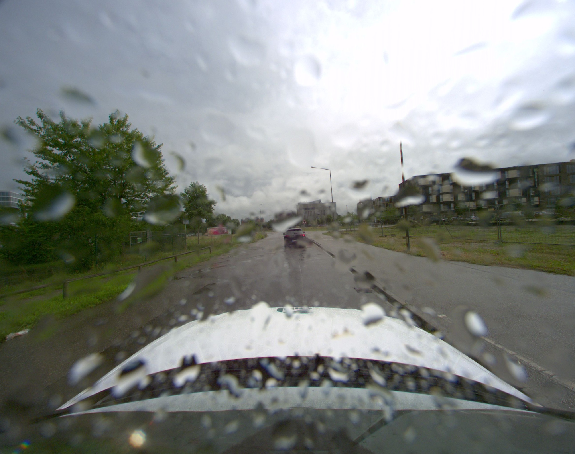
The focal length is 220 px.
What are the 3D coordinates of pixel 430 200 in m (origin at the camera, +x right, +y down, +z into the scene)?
(46.81, -8.52, 72.21)

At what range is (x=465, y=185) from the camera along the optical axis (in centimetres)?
7071

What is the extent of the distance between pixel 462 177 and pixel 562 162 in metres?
26.9

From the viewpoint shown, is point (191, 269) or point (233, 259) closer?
point (191, 269)

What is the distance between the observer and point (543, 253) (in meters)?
7.27

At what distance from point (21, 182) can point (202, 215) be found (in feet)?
39.4

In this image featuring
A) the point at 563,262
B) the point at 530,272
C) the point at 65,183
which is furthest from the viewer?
the point at 65,183

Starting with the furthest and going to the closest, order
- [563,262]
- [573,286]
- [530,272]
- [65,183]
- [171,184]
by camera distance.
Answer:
[171,184] → [65,183] → [563,262] → [530,272] → [573,286]

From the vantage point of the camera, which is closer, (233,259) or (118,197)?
(233,259)

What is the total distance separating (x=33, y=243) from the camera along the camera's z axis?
15.3 metres

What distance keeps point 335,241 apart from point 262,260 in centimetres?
969

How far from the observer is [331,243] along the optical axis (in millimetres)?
17874

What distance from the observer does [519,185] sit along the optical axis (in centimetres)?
6791

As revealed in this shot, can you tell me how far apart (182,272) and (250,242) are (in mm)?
18866

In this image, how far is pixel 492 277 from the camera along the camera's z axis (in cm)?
506

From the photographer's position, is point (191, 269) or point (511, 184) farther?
point (511, 184)

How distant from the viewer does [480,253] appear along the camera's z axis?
26.0 feet

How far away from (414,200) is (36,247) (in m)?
85.3

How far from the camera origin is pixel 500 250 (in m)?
8.19

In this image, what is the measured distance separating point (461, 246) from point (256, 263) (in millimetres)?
10346

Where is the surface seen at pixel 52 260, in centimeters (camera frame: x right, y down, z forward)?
(-1783, 253, 1604)

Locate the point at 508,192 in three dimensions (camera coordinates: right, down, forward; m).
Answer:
(69.05, -10.47, 68.46)

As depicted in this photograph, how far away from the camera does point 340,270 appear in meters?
7.48
